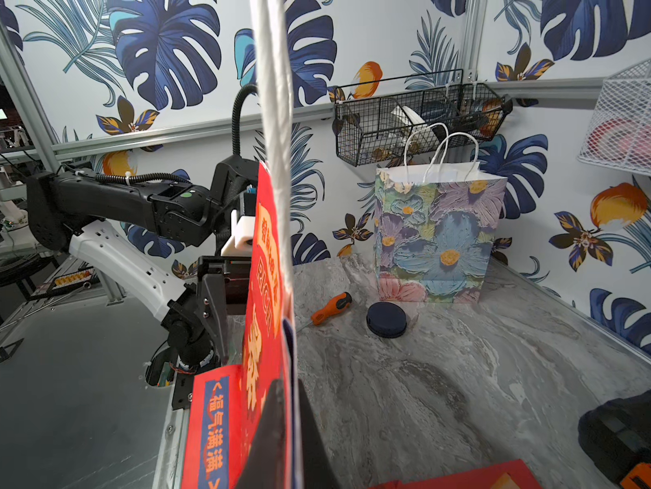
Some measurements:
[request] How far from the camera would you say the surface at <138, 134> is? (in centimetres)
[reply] 55.9
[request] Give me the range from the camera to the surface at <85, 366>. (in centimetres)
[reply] 52.0
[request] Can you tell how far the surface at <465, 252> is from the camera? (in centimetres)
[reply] 60.7
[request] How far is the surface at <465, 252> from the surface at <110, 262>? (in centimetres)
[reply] 67.1
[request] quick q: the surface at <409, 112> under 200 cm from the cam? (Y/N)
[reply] Y
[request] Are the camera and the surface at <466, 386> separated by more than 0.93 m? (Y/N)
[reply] N
